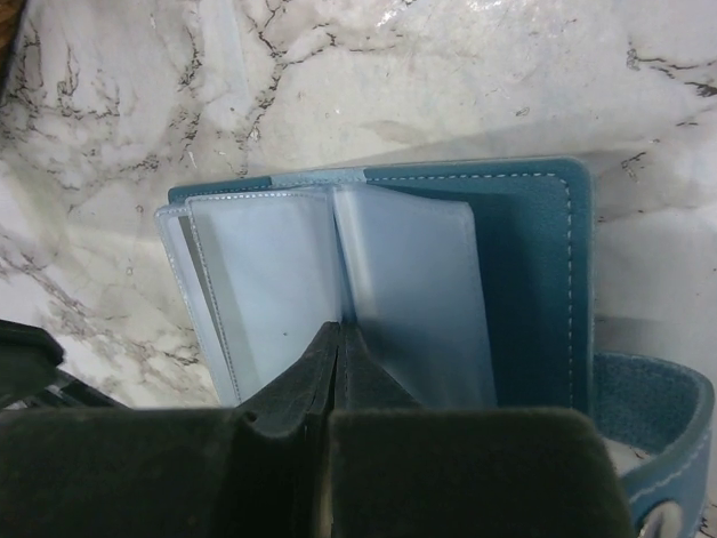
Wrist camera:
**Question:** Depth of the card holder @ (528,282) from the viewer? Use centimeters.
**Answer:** 9.9

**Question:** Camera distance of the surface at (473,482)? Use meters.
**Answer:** 0.030

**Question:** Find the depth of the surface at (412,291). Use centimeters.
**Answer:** 11.5

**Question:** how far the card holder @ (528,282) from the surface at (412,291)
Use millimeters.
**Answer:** 29

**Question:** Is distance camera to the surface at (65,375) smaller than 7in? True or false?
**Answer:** False

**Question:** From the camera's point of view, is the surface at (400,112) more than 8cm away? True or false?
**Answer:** True

